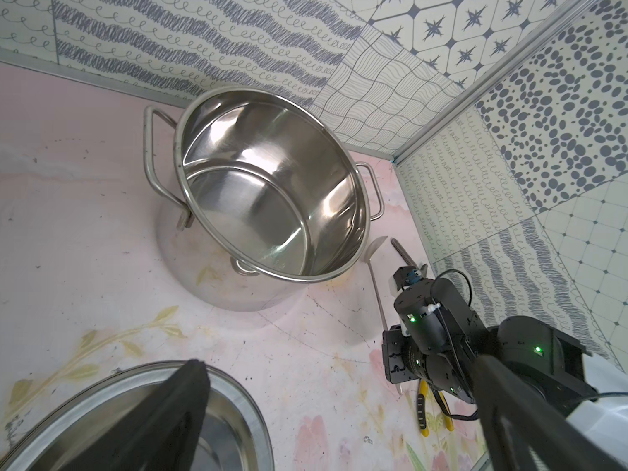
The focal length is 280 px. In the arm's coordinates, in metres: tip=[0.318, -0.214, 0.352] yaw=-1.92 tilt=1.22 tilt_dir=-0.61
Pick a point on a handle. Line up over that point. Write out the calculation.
Handle: at (379, 215)
Where the gripper would land: (171, 427)
Error right in the image ≈ 0.187 m
Error up in the image ≈ 0.254 m
Image right, in the arm's axes = (cos(yaw), sin(yaw)) = (cos(-1.92), sin(-1.92)) = (-0.342, -0.940)
Image up, in the arm's axes = (-sin(yaw), cos(yaw)) = (0.940, -0.342)
Move = error right × image right + error up × image up = 0.187 × (-0.342, -0.940) + 0.254 × (0.940, -0.342) = (0.175, -0.263) m
Target = tip + move = (0.318, -0.214) + (0.175, -0.263) = (0.493, -0.477) m
Length of the move = √(0.175² + (-0.263)²) = 0.316 m
Already lined up (within 0.02 m)? 0.316 ≥ 0.02, so no
